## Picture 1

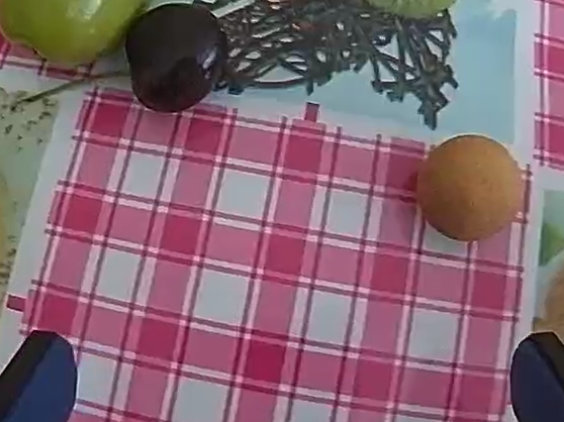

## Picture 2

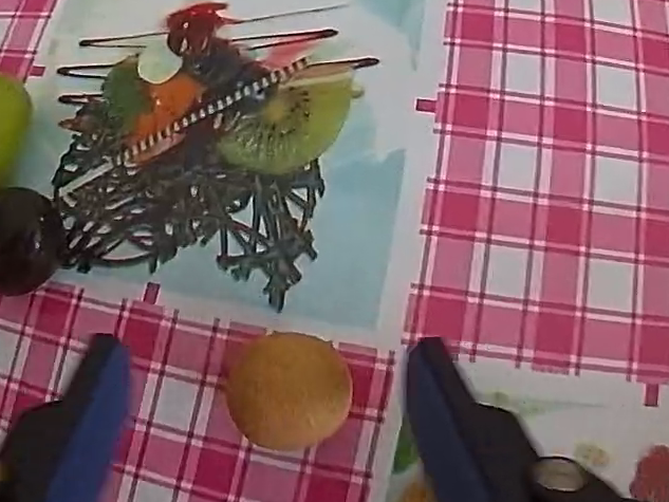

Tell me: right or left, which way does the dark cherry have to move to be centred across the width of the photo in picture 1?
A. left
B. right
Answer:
B. right
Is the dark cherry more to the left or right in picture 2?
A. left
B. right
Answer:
A. left
